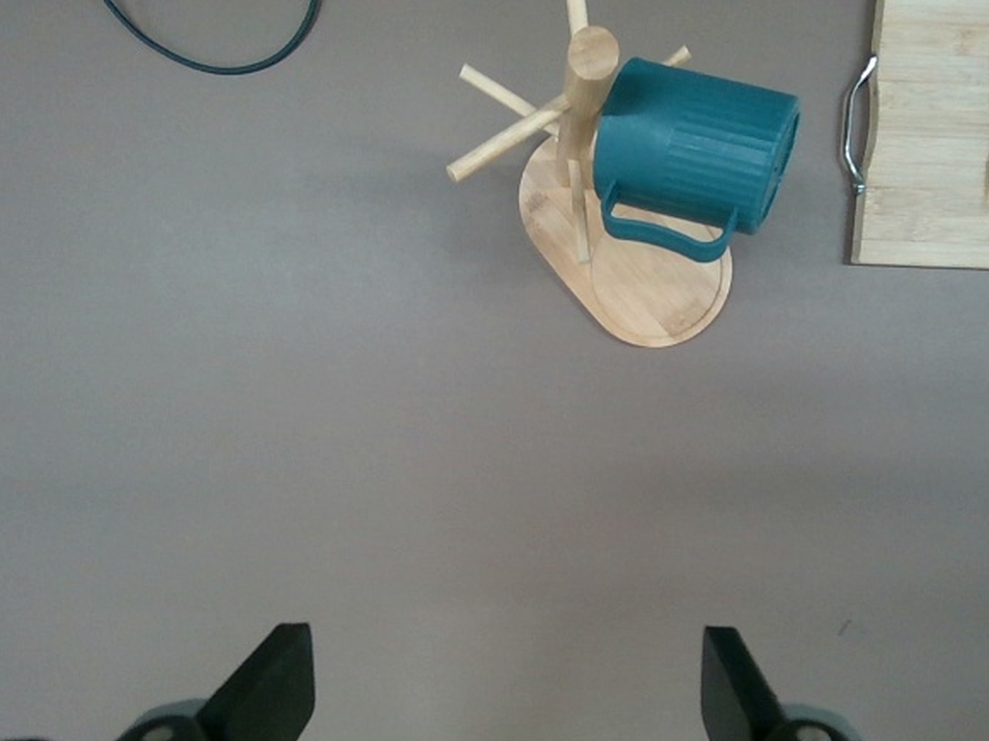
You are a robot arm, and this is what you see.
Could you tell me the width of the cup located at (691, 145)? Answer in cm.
10.1
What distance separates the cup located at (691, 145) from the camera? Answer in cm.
34.9
